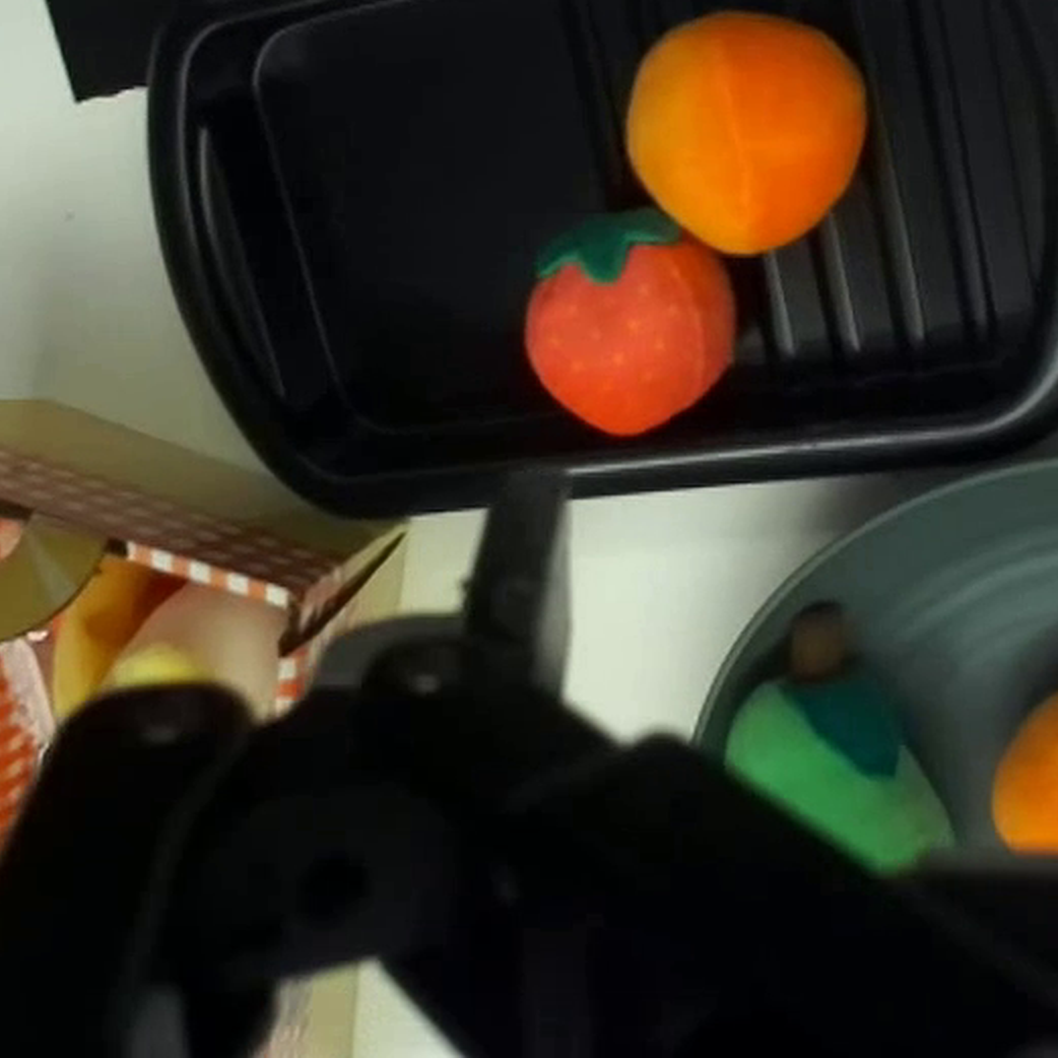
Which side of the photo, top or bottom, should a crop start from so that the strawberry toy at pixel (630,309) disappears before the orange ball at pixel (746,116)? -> bottom
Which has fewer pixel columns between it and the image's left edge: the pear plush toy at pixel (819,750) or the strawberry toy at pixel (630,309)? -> the strawberry toy
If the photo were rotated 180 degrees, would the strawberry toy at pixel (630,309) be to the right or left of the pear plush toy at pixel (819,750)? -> right
